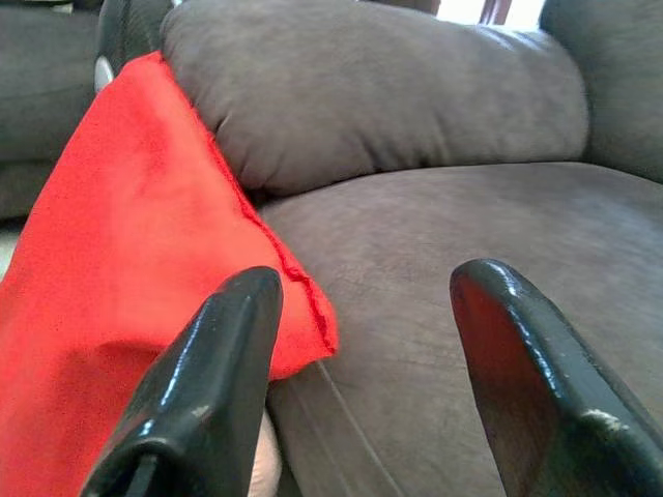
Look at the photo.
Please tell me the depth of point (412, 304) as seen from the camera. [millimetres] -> 286
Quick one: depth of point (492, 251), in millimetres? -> 319
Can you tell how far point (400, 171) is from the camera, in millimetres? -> 460
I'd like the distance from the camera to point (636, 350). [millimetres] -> 244
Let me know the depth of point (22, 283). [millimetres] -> 387
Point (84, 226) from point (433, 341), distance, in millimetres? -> 264
